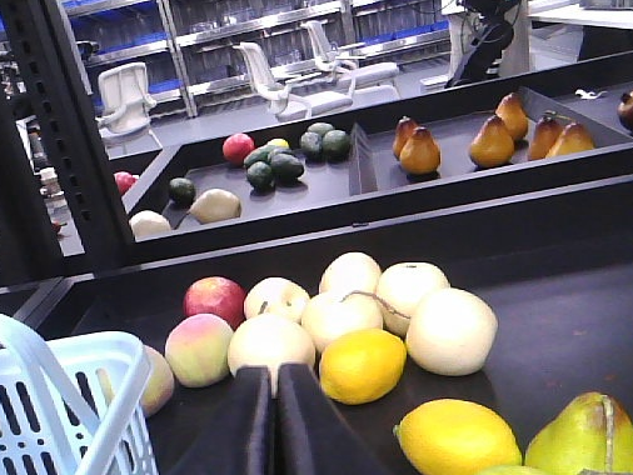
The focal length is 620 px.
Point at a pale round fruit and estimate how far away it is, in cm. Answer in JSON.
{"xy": [453, 325], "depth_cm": 55.4}
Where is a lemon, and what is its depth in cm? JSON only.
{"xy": [450, 438], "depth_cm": 43.5}
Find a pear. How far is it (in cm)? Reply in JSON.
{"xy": [492, 149], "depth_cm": 109.7}
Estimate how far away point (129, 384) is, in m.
0.40
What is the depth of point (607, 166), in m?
0.85
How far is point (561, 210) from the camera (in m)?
0.77
